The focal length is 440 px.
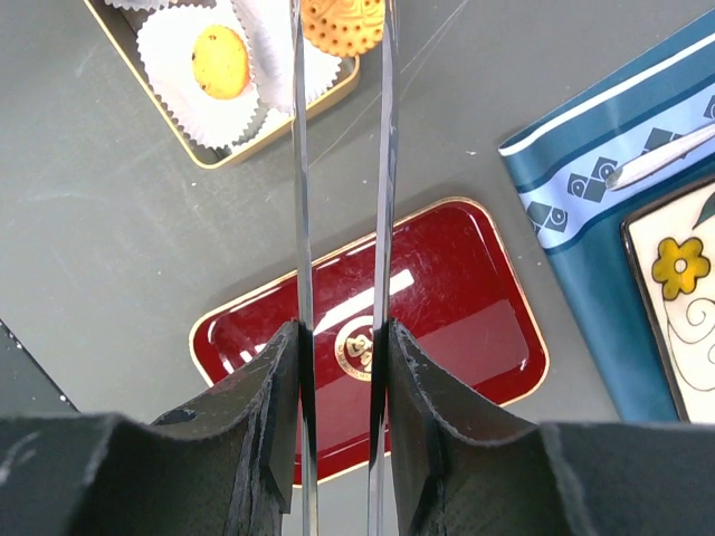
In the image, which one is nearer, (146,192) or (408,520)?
(408,520)

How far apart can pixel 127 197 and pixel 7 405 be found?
20.8 centimetres

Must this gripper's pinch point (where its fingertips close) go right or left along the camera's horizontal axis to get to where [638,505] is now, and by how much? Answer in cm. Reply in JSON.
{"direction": "right", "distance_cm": 2.3}

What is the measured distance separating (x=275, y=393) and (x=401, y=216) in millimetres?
243

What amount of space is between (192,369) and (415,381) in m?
0.301

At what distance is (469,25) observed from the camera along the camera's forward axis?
0.285 m

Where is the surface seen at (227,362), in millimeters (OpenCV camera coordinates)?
(-103, 72, 346)

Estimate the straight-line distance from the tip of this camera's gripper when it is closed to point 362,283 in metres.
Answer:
0.180

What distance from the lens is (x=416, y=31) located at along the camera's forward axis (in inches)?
11.24

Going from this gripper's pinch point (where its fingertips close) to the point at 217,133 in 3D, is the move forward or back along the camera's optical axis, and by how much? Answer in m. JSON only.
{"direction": "forward", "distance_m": 0.126}

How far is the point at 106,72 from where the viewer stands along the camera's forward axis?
0.291m

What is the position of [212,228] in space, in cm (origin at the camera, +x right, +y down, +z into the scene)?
(-10.6, -3.2, 32.0)

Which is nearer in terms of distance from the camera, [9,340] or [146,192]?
[146,192]

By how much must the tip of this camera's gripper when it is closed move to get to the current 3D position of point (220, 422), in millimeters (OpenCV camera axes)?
(-18, 4, -80)

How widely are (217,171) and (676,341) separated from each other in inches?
14.32

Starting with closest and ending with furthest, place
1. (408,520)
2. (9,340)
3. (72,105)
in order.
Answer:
1. (408,520)
2. (72,105)
3. (9,340)

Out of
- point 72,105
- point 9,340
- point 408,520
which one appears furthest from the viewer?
point 9,340

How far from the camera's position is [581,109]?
11.70 inches

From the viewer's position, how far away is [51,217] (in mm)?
317

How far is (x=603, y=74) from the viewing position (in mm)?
293

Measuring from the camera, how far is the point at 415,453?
72 millimetres

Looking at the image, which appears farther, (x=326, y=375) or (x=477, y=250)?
(x=326, y=375)

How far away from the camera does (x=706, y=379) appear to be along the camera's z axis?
339 millimetres

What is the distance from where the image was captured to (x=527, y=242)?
0.325 m

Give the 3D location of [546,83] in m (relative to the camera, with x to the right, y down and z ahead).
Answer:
(0.129, -0.128, 0.295)

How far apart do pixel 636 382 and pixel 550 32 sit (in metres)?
0.269

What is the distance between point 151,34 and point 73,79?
7.7cm
